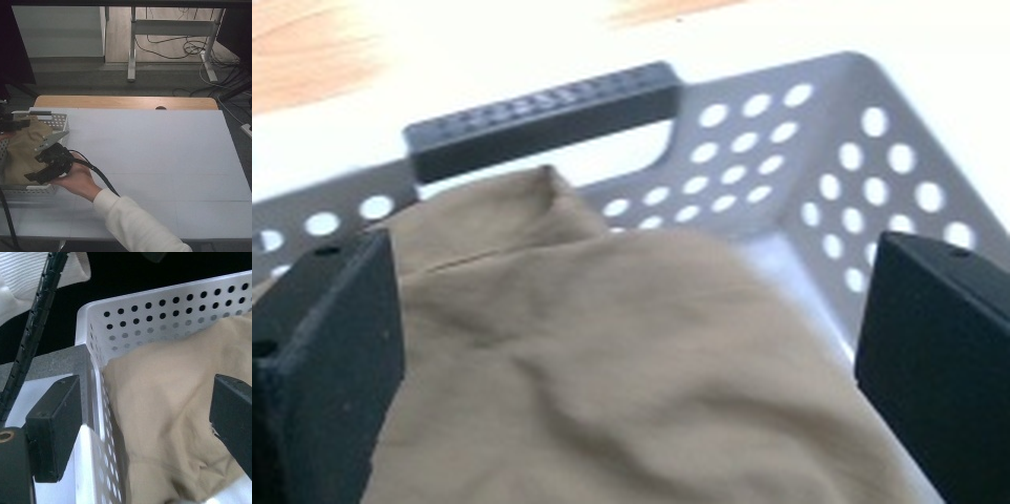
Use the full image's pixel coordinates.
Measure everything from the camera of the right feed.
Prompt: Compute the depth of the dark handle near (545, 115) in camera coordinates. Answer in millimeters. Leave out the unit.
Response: 183

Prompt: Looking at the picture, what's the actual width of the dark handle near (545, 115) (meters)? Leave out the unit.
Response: 0.015

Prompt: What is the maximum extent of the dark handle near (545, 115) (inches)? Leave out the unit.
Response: 3.0

